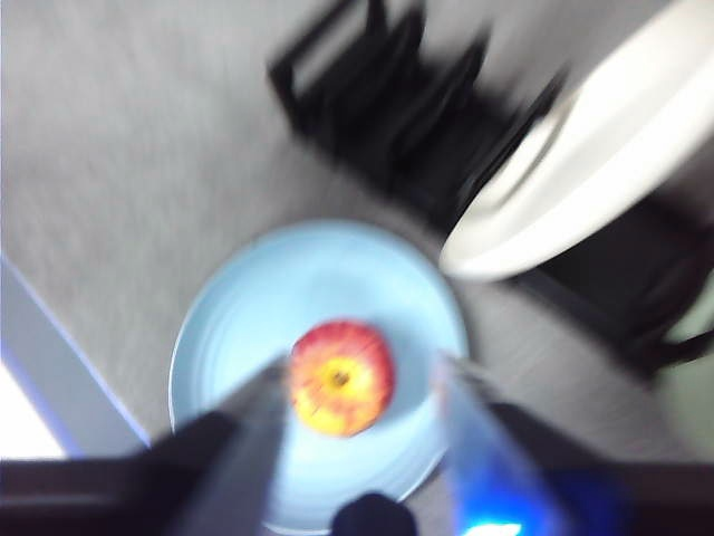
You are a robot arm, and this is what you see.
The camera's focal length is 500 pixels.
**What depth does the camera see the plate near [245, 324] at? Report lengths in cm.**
37.1 cm.

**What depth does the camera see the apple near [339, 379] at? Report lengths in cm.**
28.5 cm.

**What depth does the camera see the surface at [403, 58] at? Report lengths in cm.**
40.2 cm.

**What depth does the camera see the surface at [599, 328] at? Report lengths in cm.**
33.1 cm.

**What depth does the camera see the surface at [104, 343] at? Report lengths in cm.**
38.8 cm.

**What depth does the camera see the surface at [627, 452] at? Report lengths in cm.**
31.1 cm.

